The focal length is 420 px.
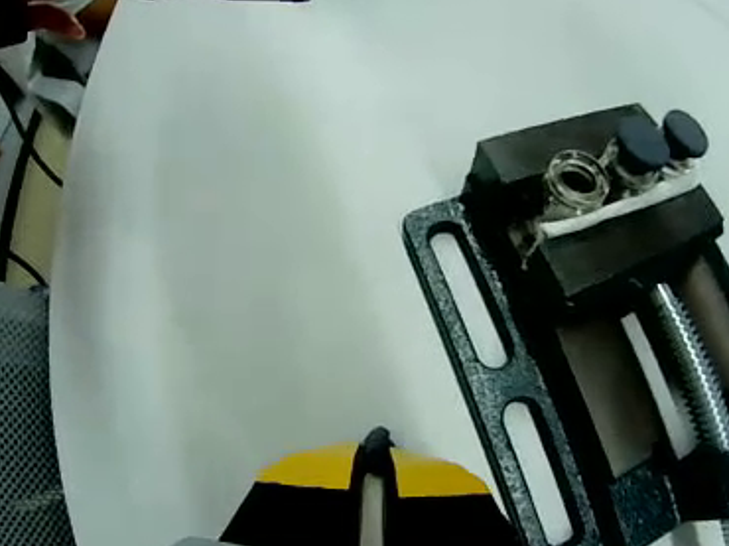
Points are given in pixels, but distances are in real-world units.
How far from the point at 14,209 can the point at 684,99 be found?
190.1 centimetres

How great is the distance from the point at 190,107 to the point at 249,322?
0.469 ft

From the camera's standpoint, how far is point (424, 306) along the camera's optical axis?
0.155m

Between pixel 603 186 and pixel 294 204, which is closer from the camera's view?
pixel 603 186

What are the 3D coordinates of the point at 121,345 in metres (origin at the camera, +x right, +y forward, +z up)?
(-0.107, 0.160, -0.033)

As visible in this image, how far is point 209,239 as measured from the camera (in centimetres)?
17.7

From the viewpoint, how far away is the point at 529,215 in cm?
13.1

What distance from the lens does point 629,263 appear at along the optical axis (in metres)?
0.107

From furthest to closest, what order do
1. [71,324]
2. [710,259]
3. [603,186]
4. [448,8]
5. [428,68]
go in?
[448,8] > [428,68] > [71,324] > [710,259] > [603,186]

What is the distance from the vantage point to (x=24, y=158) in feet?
4.346

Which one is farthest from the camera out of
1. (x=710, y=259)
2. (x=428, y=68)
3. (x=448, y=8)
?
(x=448, y=8)

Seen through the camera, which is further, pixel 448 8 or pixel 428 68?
pixel 448 8

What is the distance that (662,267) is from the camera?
0.111 meters

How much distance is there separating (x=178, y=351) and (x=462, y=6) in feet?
0.876

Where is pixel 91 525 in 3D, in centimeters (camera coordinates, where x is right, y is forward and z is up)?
(-11.6, 12.7, -11.1)

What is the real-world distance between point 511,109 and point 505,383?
0.136 m

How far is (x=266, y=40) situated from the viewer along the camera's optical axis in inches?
9.39

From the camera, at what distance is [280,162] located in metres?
0.191

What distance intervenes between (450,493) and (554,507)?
0.070 m

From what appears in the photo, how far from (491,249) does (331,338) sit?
0.067 meters

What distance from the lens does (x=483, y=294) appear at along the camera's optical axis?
152 millimetres

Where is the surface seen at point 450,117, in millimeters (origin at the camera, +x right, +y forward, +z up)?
(42, 193, 76)
